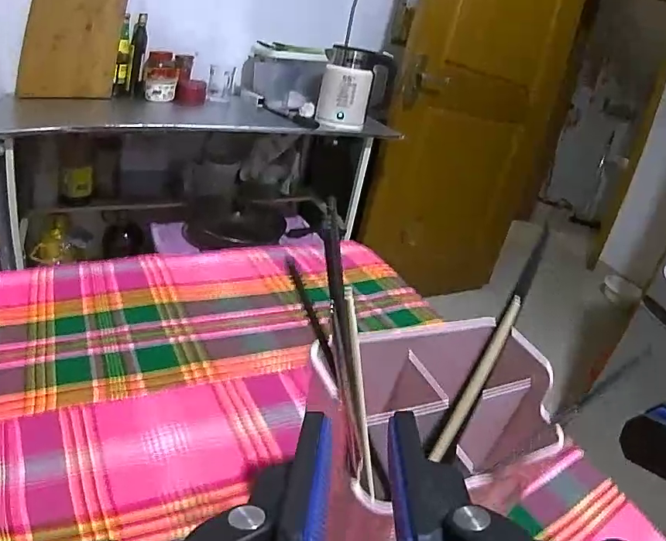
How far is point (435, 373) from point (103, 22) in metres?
1.433

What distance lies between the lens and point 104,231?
1.512m

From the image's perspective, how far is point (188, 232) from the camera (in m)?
1.449

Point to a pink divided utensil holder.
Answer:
[498, 383]

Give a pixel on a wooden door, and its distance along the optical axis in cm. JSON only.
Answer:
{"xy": [494, 72], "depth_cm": 158.5}

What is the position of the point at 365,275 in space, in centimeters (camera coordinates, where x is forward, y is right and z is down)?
(64.0, 4.3, 0.7)

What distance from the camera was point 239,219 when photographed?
1419 millimetres

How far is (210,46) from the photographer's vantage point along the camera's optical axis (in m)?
1.445

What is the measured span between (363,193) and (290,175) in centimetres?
26.4

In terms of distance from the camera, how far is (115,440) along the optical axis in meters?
0.326

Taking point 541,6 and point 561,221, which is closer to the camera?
point 541,6

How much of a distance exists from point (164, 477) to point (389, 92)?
129.2 centimetres

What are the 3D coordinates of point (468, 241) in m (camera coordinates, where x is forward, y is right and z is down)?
(2.012, 0.588, -0.132)

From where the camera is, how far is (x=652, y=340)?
0.975 meters

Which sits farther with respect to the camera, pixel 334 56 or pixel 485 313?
pixel 485 313

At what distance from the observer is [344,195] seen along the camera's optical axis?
158.0cm

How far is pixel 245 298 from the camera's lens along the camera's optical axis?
53.9 cm

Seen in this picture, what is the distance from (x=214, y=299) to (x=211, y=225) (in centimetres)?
94.3

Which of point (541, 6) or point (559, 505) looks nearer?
point (559, 505)
